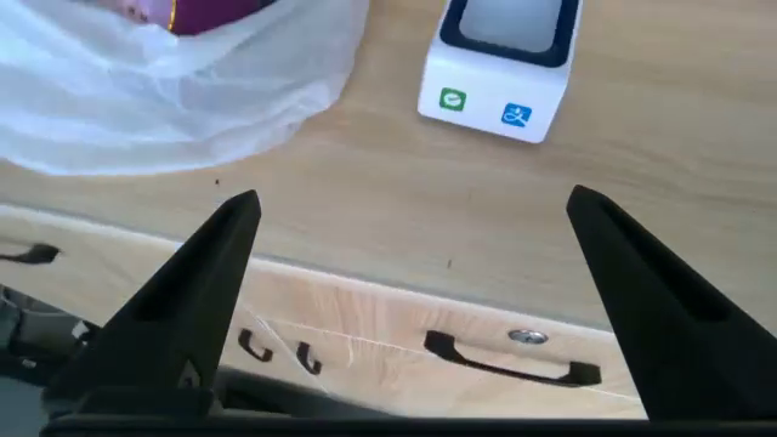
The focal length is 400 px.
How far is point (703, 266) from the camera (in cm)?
27.2
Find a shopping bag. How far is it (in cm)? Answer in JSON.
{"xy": [182, 84], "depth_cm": 24.0}
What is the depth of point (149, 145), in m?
0.27
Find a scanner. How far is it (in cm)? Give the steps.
Pixel: (498, 67)
Endpoints: (431, 43), (570, 75)
Apparent size = sqrt((570 - 431)^2 + (75 - 43)^2) = 143 px
Physical size ≈ 9.4 cm
Distance = focal length * physical size / apparent size = 400 * 9.4 / 143 = 26.3 cm
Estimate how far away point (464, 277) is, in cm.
25.3
